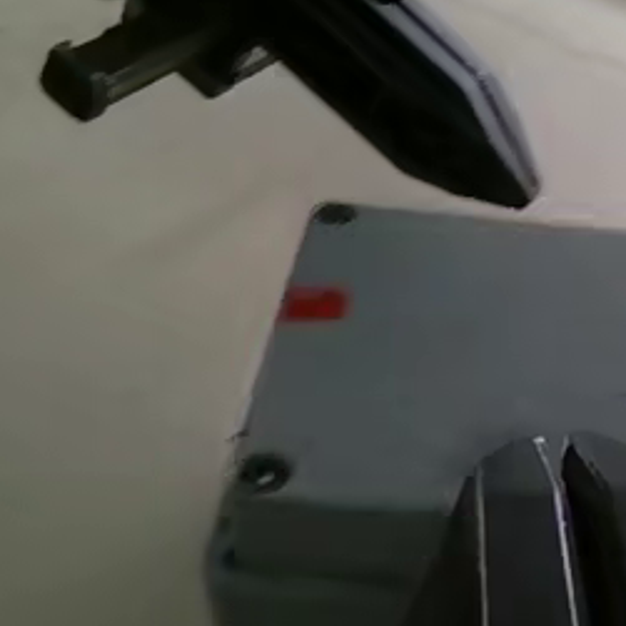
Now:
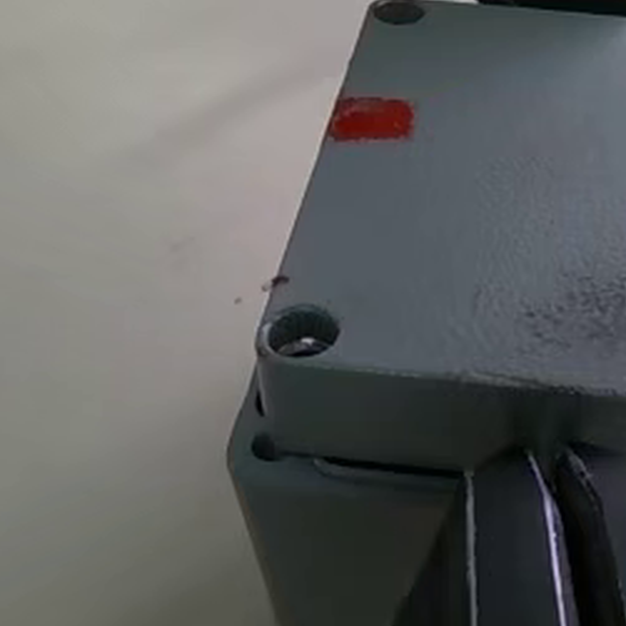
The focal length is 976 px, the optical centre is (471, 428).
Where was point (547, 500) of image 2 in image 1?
on the gripper
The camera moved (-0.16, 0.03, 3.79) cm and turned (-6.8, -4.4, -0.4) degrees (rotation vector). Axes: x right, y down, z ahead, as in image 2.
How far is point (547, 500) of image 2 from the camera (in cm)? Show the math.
Match in image 1: it moves with the camera, so can't triangulate
Depth ≈ 8.8 cm
